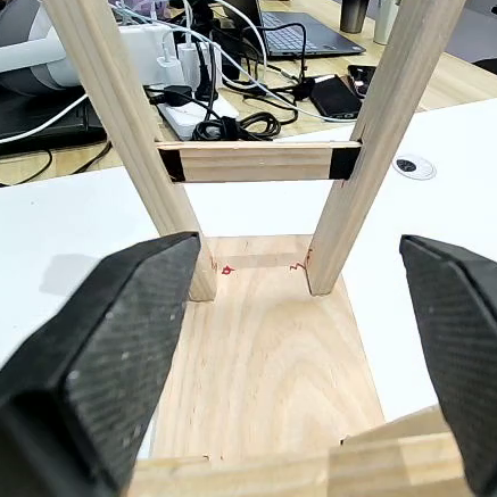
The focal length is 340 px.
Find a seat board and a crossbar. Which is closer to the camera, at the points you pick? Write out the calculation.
Seat board: pixel (263, 373), depth ≈ 24.9 cm
Crossbar: pixel (258, 160), depth ≈ 21.2 cm
Comparison: 21.2 < 24.9
Closer: crossbar
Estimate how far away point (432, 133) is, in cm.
54.9
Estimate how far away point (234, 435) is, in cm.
22.0
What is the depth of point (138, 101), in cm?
17.9
